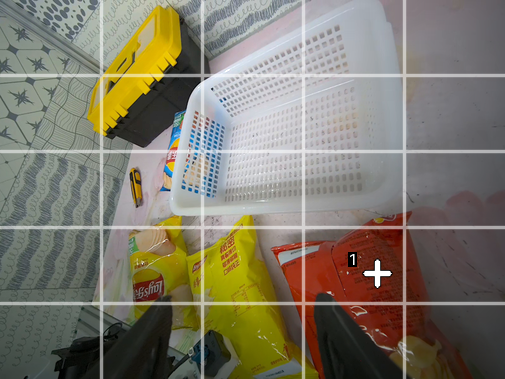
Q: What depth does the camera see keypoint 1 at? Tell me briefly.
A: Somewhere near 8.1 inches.
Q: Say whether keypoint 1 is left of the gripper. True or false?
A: False
